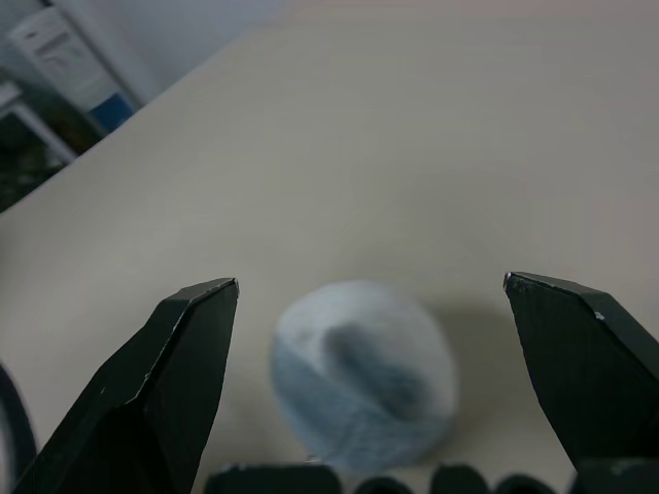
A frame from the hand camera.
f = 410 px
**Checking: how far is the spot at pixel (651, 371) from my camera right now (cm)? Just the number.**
6.0

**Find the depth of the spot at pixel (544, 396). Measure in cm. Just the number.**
8.6

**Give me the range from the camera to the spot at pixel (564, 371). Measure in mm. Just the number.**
79

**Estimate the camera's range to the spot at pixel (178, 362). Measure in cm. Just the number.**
6.8

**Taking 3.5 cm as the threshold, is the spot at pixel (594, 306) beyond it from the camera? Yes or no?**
Yes

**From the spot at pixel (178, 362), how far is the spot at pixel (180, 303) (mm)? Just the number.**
13

